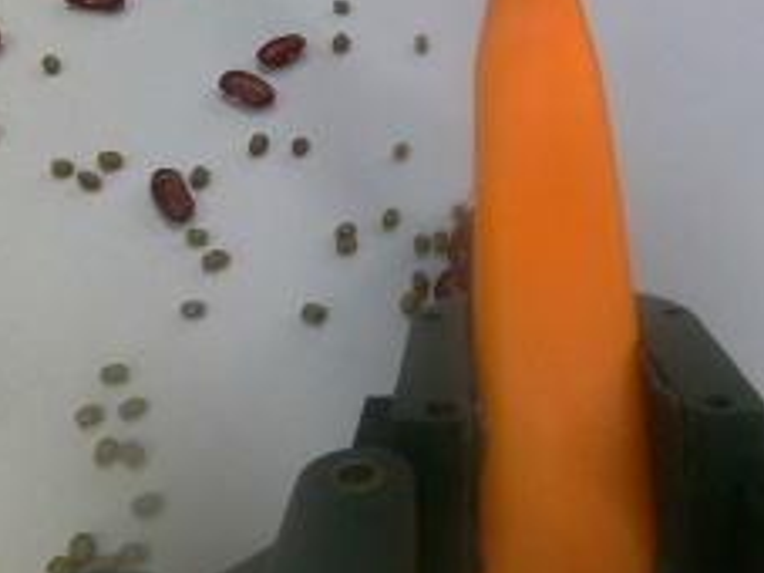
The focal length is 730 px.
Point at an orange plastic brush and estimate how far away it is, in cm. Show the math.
Pixel: (553, 328)
Edges: (476, 313), (634, 313)
Size in pixels = 634 - 476 = 158 px
Physical size ≈ 1.9 cm
Depth = focal length × physical size / size in pixels = 730 × 1.9 / 158 = 8.8 cm
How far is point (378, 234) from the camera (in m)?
0.180
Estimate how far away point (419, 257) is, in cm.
17.9
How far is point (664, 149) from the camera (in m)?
0.212
